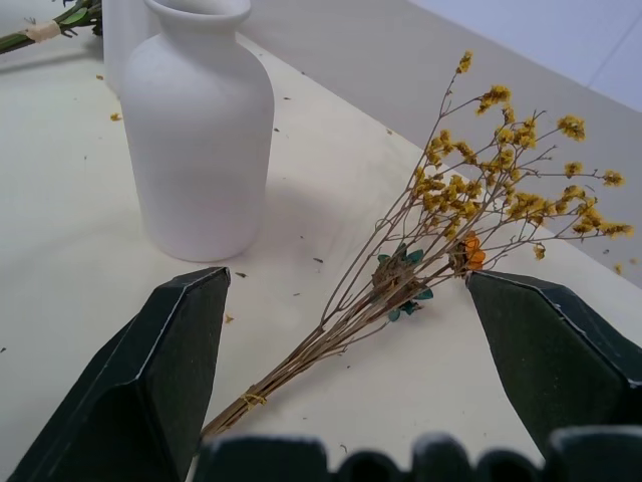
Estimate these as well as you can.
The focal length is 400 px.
(1) Pick the farther one: the yellow bouquet at (471,222) or point (187,71).
Solution: the yellow bouquet at (471,222)
(2) Please compare point (420,181) and point (224,53) and say which is nearer to the camera.
Solution: point (224,53)
(3) how much deeper in the frame is point (366,213) than point (510,385)
Roughly is fine.
Solution: 9 inches
(4) What's farther from the viewpoint: point (461,268) or point (151,69)?
Solution: point (461,268)
